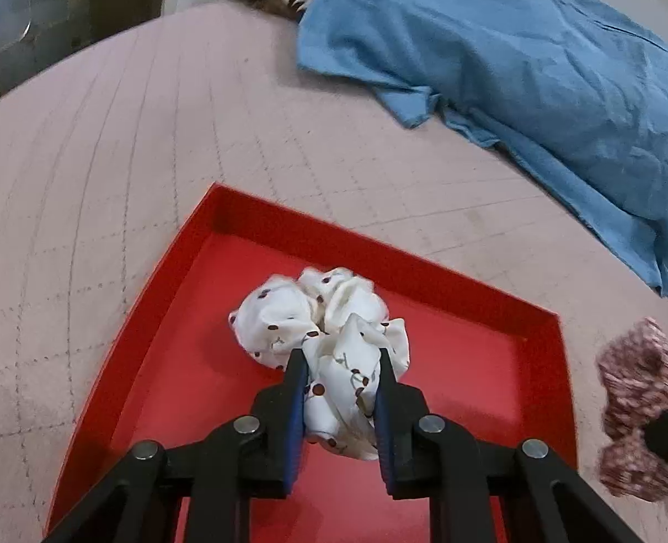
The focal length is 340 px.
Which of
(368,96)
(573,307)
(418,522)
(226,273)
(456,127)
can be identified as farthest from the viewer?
(456,127)

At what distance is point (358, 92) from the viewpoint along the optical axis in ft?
1.193

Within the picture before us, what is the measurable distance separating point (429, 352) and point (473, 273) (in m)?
0.089

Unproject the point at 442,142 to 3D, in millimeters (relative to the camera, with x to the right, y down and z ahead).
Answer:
(125, -149, 358)

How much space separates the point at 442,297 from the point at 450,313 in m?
0.016

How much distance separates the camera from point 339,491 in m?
0.129

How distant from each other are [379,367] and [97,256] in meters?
0.165

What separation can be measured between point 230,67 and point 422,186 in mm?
257

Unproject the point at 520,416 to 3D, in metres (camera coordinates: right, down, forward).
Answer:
(0.118, 0.092, 0.177)

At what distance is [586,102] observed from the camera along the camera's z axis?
1.050 feet

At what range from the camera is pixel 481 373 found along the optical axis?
189 mm

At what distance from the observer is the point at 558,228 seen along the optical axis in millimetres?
338

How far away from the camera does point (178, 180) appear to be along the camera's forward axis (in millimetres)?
211

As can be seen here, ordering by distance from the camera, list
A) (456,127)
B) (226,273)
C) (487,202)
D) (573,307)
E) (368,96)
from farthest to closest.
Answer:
(456,127) → (368,96) → (487,202) → (573,307) → (226,273)

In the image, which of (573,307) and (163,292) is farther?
(573,307)

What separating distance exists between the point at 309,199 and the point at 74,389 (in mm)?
190

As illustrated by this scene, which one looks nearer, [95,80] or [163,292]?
[163,292]

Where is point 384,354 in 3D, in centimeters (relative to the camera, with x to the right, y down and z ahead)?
(1.6, 2.7, 10.9)

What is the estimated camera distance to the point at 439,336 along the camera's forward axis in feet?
0.639

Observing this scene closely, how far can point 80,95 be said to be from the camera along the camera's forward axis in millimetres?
243

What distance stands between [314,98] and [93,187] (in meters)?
0.240

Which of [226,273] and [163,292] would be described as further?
[226,273]

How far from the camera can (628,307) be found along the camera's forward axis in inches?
11.99
